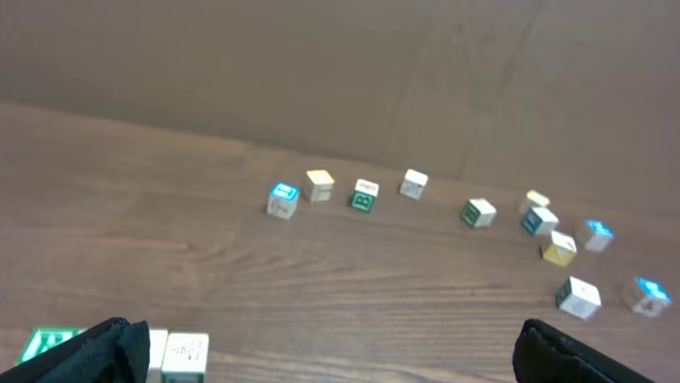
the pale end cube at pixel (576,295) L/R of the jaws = right
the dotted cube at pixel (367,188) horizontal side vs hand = right
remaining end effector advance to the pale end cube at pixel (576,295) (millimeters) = 263
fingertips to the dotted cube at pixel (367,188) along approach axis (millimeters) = 397
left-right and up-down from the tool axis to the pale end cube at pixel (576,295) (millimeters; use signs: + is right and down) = [295, 201]
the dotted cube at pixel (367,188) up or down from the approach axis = down
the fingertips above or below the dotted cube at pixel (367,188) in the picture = below
